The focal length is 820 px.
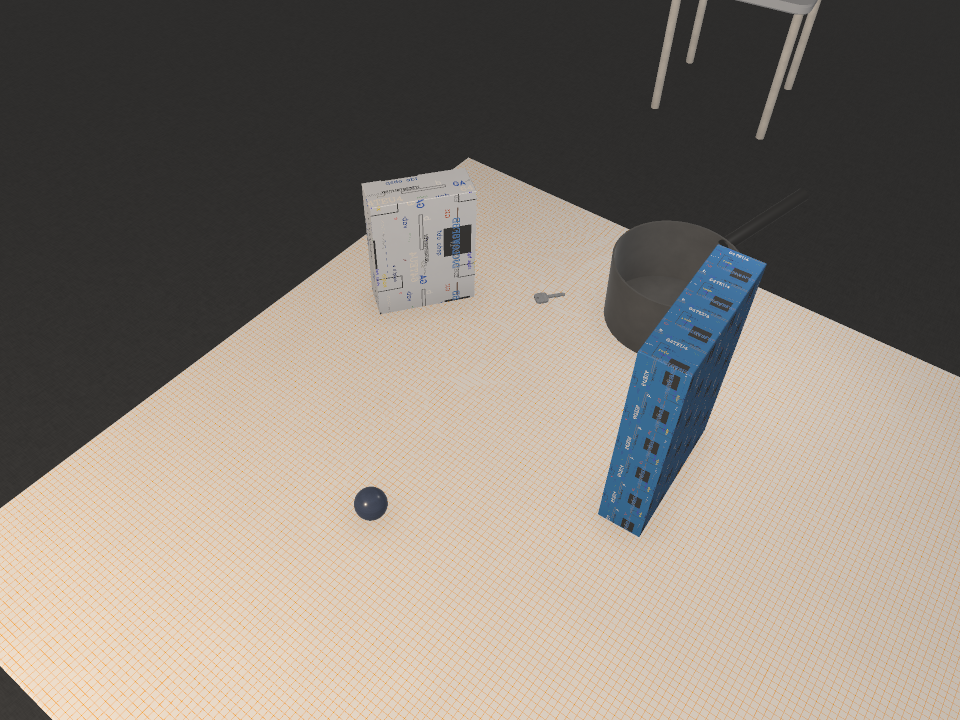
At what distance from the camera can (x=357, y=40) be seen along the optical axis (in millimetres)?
3184

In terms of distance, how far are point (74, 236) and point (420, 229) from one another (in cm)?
159.7

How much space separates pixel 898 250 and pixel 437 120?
1.523 meters

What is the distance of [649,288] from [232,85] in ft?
7.081

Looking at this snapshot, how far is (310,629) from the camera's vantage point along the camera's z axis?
94.5 cm

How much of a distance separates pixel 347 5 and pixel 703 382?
3004 millimetres

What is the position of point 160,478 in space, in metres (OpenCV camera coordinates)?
(-0.422, 0.157, 1.078)

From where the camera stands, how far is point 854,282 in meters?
2.302

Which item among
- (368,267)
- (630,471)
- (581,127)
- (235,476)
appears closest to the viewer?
(630,471)

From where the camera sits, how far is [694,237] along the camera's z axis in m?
1.295

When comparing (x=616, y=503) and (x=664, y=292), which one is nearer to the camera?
(x=616, y=503)

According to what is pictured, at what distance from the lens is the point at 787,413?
1.178 meters

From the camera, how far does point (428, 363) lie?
1.227 meters

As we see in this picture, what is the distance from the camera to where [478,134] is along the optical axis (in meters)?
2.761

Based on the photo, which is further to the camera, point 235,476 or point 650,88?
point 650,88

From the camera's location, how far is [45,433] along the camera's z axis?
188.4cm

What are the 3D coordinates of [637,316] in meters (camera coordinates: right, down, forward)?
(0.232, -0.064, 1.201)
